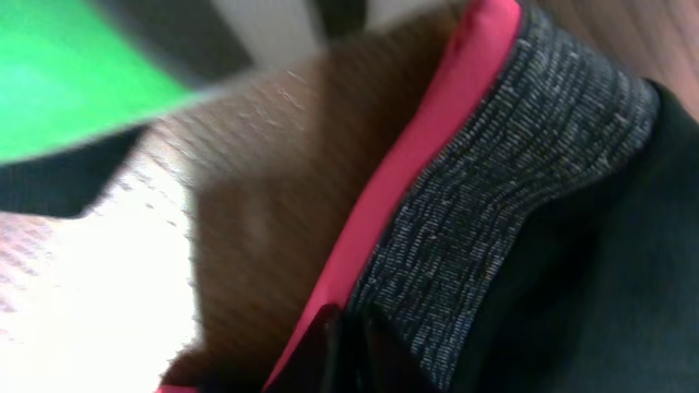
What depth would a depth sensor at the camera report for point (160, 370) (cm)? approx. 9.4 cm
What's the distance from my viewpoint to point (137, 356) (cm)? approx. 9.2 cm
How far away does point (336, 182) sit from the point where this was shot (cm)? approx. 9.4 cm
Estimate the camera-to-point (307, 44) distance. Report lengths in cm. approx. 8.4 cm
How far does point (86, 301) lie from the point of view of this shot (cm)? approx. 8.6 cm
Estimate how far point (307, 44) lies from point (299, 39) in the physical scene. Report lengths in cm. approx. 0.2 cm
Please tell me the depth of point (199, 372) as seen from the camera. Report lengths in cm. approx. 9.6 cm
